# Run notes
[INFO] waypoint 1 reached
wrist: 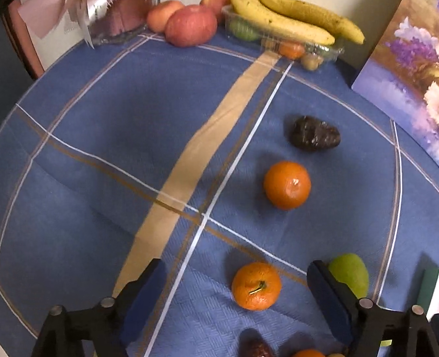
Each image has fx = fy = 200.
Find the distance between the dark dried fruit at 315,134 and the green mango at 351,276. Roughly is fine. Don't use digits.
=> Thirteen centimetres
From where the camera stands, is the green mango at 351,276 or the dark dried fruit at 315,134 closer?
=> The green mango
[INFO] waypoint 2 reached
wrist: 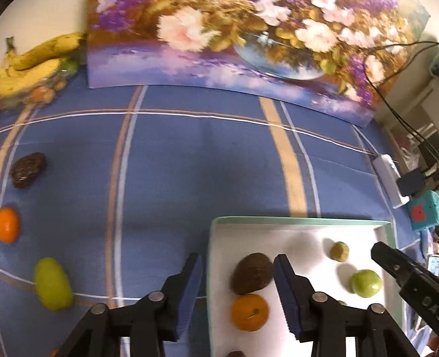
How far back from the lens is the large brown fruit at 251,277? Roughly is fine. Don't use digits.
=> Sixteen centimetres
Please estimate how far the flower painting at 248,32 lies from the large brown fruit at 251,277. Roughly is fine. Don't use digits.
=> Thirty-one centimetres
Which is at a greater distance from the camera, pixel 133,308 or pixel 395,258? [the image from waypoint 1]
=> Pixel 395,258
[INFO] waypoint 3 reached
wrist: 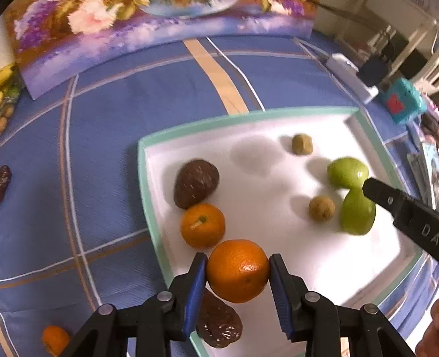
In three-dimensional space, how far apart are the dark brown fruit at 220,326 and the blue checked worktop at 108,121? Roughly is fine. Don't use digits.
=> Twenty-four centimetres
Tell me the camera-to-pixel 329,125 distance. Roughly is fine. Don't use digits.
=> Twenty-four centimetres
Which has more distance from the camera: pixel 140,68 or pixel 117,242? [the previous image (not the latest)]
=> Pixel 140,68
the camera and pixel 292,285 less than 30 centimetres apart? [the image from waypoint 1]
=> Yes
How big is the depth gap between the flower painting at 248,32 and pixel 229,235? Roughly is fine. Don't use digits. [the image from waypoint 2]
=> Four centimetres
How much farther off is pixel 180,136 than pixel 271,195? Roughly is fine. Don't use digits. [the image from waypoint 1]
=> Three centimetres
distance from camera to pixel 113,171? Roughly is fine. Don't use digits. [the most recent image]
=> Eighteen centimetres
